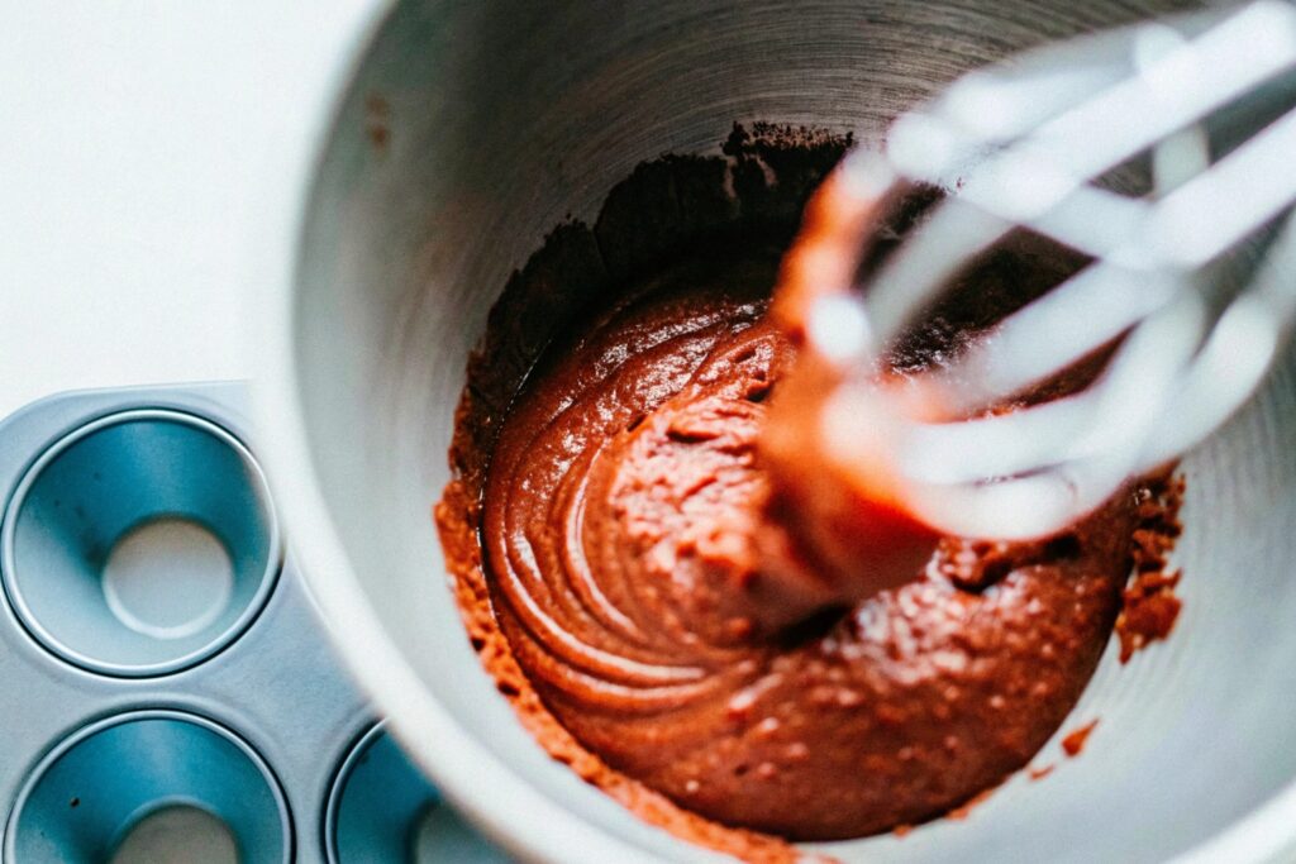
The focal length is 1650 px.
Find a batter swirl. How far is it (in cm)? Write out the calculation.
Pixel: (715, 628)
Opposite edges: (508, 415), (1016, 767)
Size in pixels = sqrt((1016 - 508)**2 + (767 - 415)**2) = 618 px
Real size ~ 15.0 cm
Distance = focal length * real size / size in pixels = 1650 * 15.0 / 618 = 40.0 cm
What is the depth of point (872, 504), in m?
0.35
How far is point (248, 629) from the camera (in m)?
0.42
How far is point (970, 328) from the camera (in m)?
0.44
